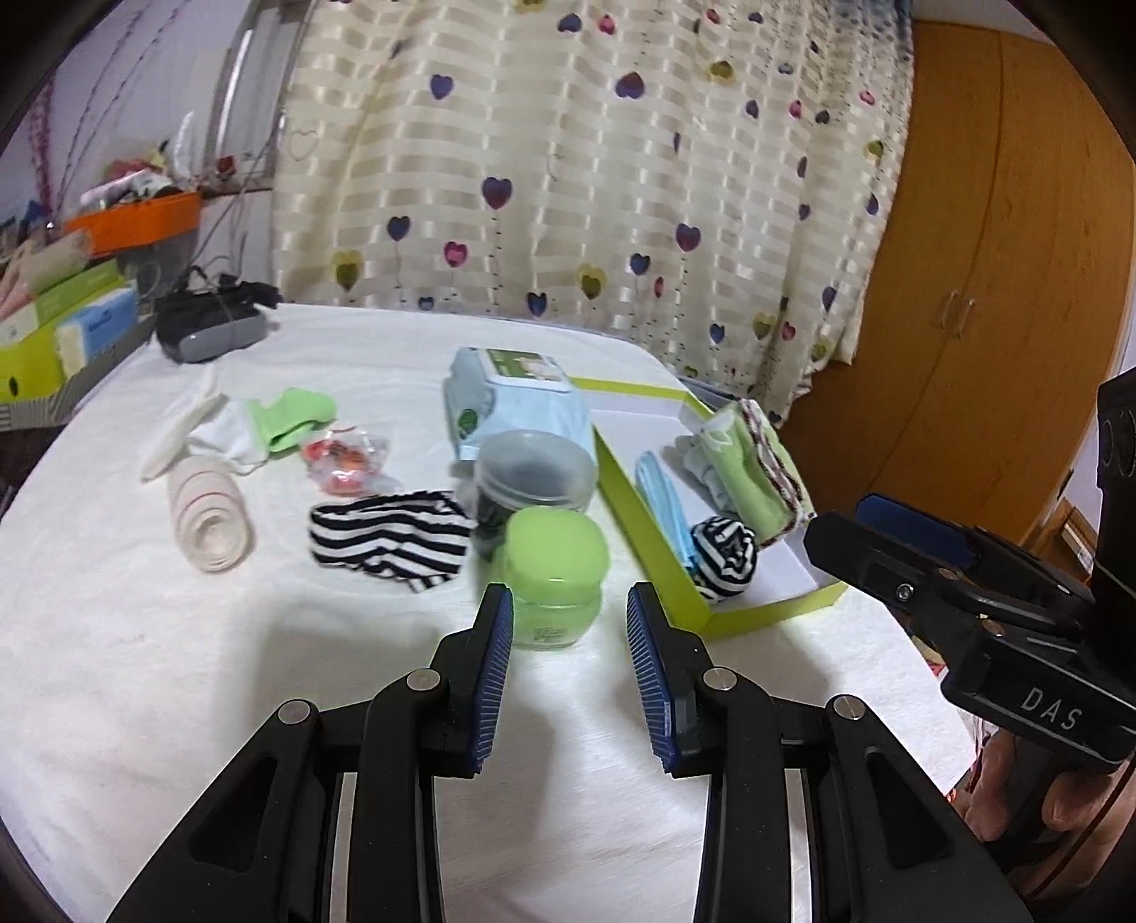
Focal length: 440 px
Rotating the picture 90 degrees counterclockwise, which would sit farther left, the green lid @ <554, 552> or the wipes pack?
the wipes pack

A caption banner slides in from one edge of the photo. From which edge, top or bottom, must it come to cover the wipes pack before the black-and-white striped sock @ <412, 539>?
top

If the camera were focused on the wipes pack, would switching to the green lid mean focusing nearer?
yes

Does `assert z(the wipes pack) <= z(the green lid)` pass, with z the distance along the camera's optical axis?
no

